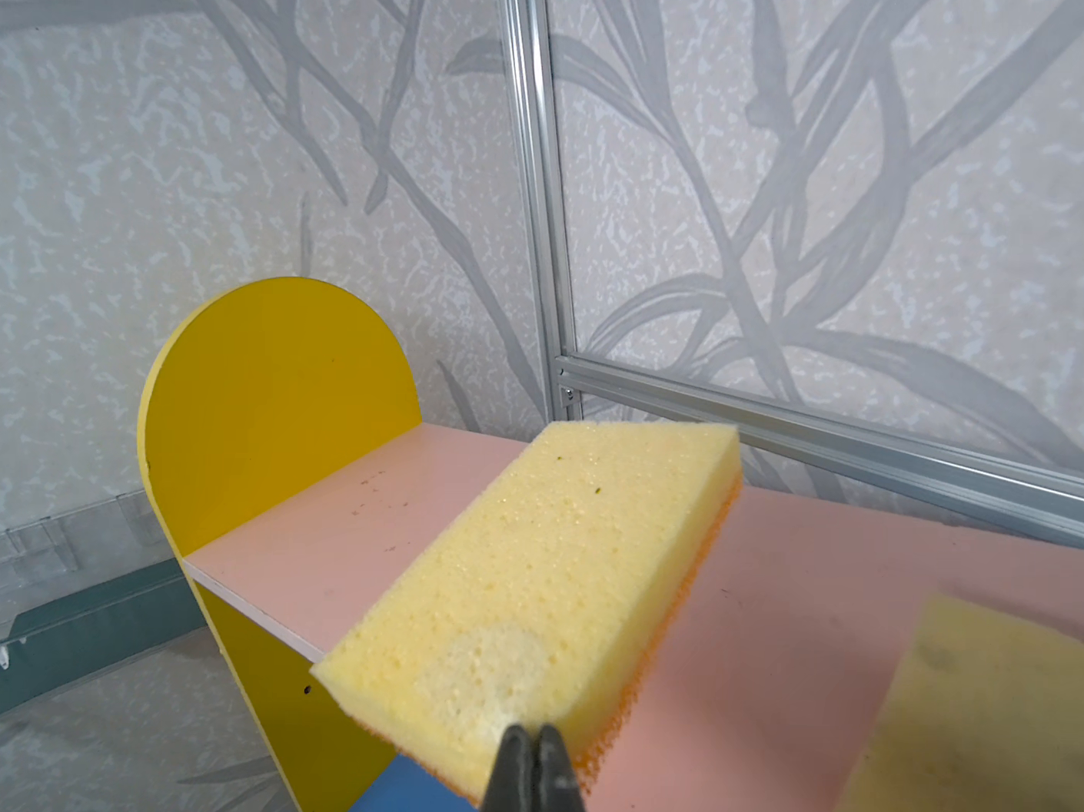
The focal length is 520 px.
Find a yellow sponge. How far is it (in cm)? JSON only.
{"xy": [515, 628], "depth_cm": 11.3}
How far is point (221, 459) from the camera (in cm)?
32.0
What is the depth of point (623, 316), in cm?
54.7
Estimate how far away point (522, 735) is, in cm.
8.8
